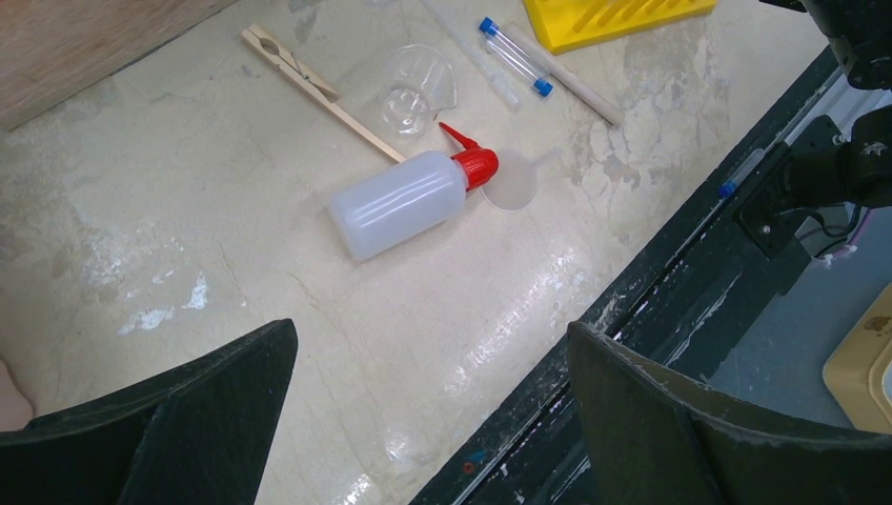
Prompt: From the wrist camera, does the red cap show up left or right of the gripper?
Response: right

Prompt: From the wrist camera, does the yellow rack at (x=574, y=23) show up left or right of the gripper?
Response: right

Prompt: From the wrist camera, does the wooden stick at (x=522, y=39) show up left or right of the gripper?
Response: right

